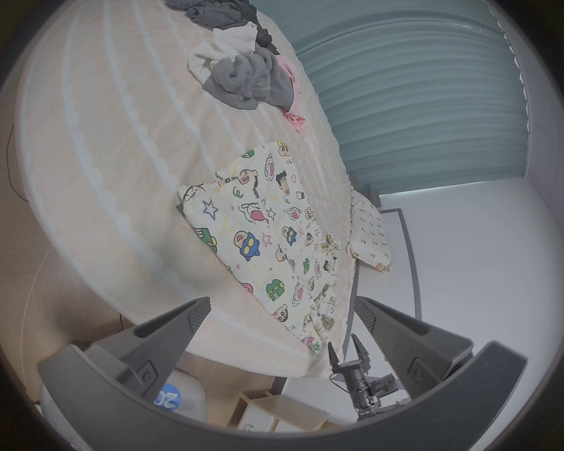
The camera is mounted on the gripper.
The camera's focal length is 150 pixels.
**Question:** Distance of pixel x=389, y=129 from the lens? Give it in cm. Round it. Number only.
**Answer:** 108

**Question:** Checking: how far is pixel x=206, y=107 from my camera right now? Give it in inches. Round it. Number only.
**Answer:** 8

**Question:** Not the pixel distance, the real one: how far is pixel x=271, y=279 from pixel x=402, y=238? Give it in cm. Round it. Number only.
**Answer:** 129

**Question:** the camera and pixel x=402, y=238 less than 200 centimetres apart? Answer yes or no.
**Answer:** Yes

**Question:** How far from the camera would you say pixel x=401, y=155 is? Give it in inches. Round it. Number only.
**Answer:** 48

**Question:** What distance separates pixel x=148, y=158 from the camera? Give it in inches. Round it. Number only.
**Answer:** 6

